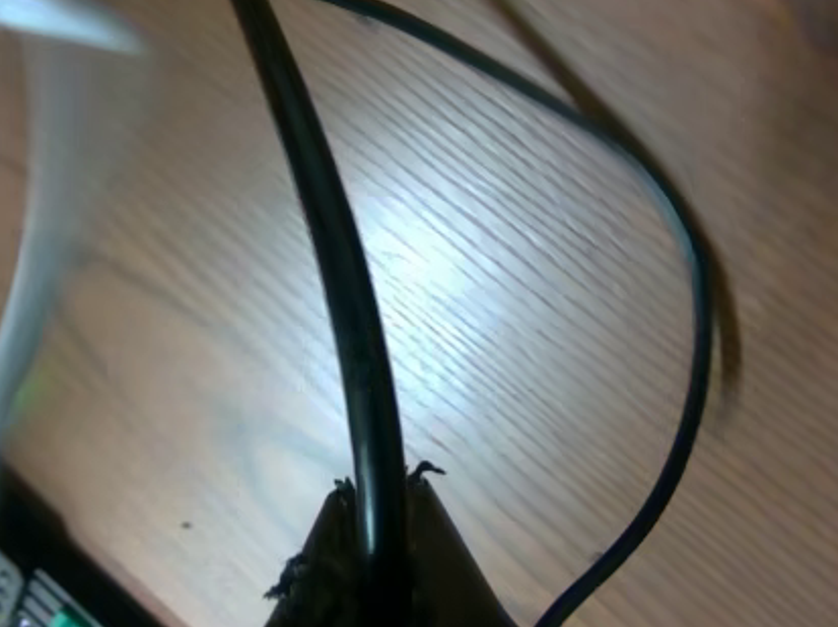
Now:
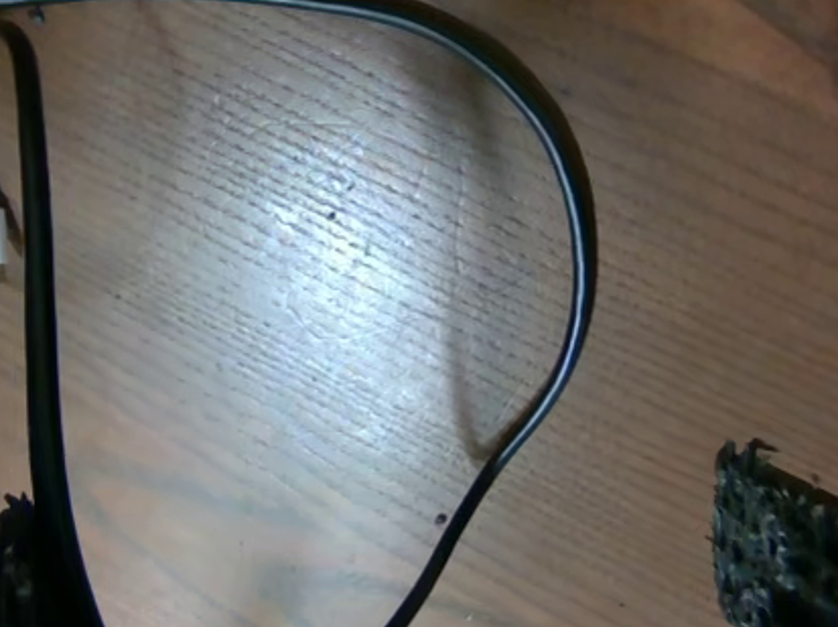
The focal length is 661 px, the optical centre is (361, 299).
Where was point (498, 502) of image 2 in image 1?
[664, 555]
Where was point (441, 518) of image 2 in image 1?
[598, 557]
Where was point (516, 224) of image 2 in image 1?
[778, 300]
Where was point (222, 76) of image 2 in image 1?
[527, 106]
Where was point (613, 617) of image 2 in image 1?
out of view
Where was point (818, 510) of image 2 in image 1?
on the gripper
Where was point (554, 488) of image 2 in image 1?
[729, 556]
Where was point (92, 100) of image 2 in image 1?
[390, 102]
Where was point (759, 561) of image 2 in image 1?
on the gripper
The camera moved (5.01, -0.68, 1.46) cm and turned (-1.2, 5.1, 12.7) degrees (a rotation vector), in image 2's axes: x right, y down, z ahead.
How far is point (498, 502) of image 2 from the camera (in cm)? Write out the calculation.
Match in image 1: (664, 555)
Lens distortion: small
Without the rotation = (664, 555) rotated by (1.2, -5.1, -12.7) degrees = (639, 467)
Parallax in x = 639 - 498 = 141 px
Pixels from centre = 639 - 361 = 278 px
Depth = (focal length * move right - pixels from centre * move ahead) / parallax = (661 * 5.01 - 278 * 1.46) / 141 = (3311.61 - 405.88) / 141 = 2905.73 / 141 = 20.6 cm
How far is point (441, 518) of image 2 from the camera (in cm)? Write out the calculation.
Match in image 1: (598, 557)
Lens distortion: small
Without the rotation = (598, 557) rotated by (1.2, -5.1, -12.7) degrees = (579, 484)
Parallax in x = 579 - 441 = 138 px
Pixels from centre = 579 - 361 = 218 px
Depth = (focal length * move right - pixels from centre * move ahead) / parallax = (661 * 5.01 - 218 * 1.46) / 138 = (3311.61 - 318.28) / 138 = 2993.33 / 138 = 21.7 cm
